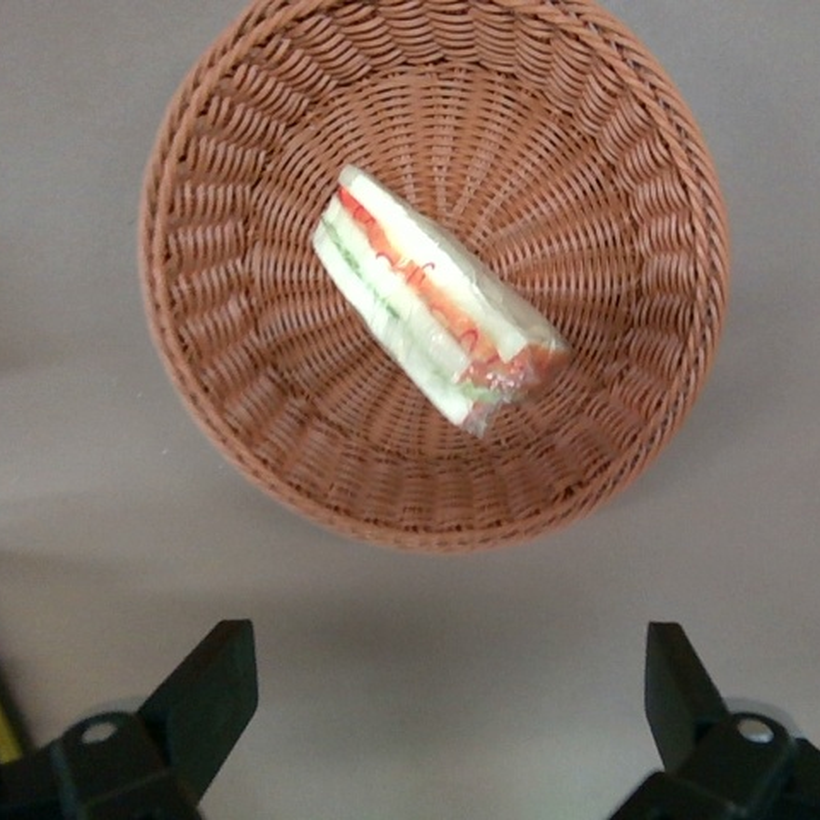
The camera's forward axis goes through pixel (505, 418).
(1) Camera-frame coordinates of the sandwich (x right, y down, z forward), in inches?
Solution: (-1.2, -1.6, 11.0)
